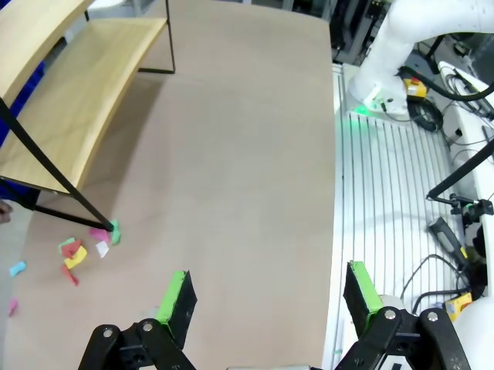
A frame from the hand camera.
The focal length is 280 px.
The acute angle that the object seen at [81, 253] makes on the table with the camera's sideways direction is 44°.
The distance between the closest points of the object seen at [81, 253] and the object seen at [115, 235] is 5.0 centimeters.
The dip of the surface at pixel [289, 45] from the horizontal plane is 0°.
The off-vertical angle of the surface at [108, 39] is 89°.
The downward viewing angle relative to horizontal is 64°.
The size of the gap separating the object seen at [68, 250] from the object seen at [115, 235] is 5.9 centimeters.
